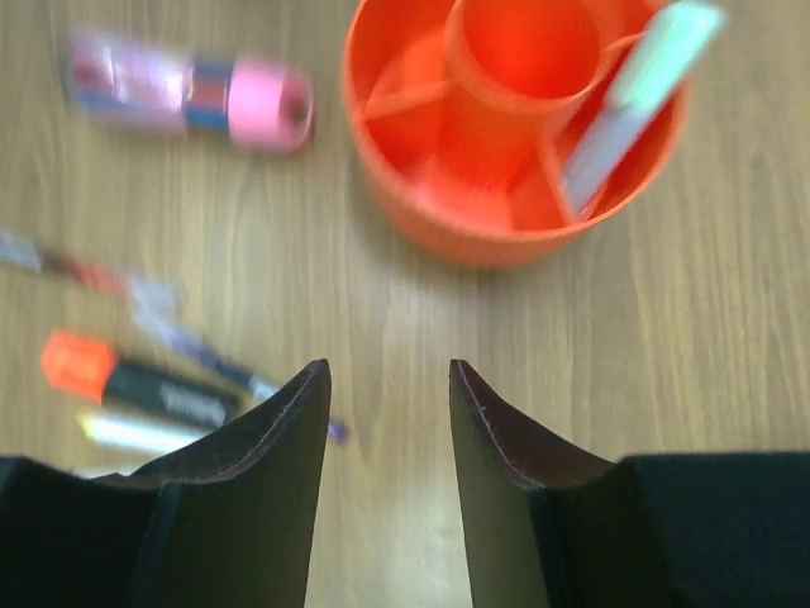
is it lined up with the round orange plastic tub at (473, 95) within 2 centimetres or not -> No.
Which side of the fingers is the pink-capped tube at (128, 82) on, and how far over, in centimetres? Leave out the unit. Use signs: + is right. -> -14.3
